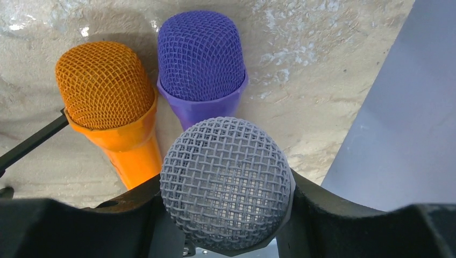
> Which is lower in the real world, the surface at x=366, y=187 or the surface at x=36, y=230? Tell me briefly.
The one that's lower is the surface at x=366, y=187.
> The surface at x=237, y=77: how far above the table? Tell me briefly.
The surface at x=237, y=77 is 39 mm above the table.
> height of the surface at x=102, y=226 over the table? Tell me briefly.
Measured up from the table, the surface at x=102, y=226 is at 118 mm.
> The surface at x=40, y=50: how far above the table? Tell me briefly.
Measured up from the table, the surface at x=40, y=50 is at 0 mm.
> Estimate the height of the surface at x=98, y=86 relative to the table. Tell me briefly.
Relative to the table, the height of the surface at x=98, y=86 is 41 mm.
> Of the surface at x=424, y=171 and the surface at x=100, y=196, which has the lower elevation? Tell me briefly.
The one that's lower is the surface at x=100, y=196.
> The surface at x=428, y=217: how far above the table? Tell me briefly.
Measured up from the table, the surface at x=428, y=217 is at 131 mm.
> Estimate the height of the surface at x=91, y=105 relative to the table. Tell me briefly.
Relative to the table, the height of the surface at x=91, y=105 is 44 mm.
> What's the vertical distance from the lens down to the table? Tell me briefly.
The camera is 142 mm above the table.
